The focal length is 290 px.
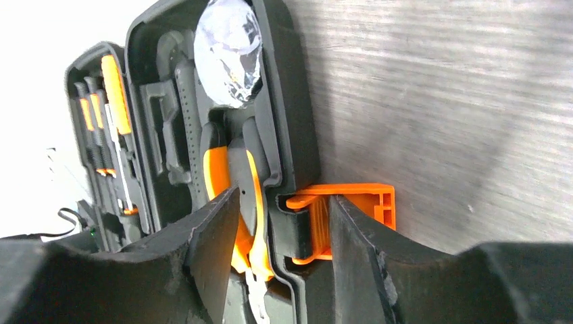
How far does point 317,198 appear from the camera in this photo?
5.46 inches

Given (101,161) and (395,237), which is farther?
(101,161)

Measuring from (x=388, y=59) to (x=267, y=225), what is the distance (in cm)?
9.4

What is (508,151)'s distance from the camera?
0.336ft

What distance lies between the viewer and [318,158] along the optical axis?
0.148m

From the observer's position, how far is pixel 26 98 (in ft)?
1.778

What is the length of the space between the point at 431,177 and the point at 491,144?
25mm

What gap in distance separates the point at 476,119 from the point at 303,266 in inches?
3.92

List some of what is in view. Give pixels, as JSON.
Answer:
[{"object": "orange latch", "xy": [351, 202]}]

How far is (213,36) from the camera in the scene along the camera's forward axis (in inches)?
5.48

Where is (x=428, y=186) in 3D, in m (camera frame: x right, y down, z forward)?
(0.059, 0.010, 0.123)

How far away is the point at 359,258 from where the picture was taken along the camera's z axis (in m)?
0.081

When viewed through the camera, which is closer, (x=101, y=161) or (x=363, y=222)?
(x=363, y=222)

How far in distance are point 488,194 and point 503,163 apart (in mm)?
13

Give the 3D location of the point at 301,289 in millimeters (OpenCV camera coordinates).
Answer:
(6, 60, 139)

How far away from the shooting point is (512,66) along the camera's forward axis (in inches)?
3.83

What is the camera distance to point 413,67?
0.386 feet

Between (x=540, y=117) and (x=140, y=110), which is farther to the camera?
(x=140, y=110)
